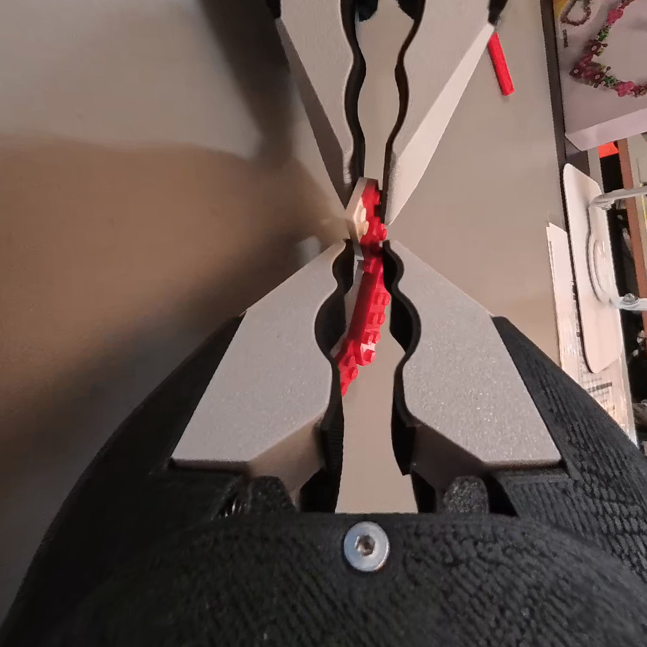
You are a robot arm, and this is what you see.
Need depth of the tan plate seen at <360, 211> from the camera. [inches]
4.8 inches.
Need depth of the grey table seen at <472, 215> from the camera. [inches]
9.6 inches.
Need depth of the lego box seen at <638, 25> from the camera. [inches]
12.7 inches.
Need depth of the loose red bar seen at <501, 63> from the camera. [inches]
10.7 inches.
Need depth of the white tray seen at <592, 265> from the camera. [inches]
15.3 inches.
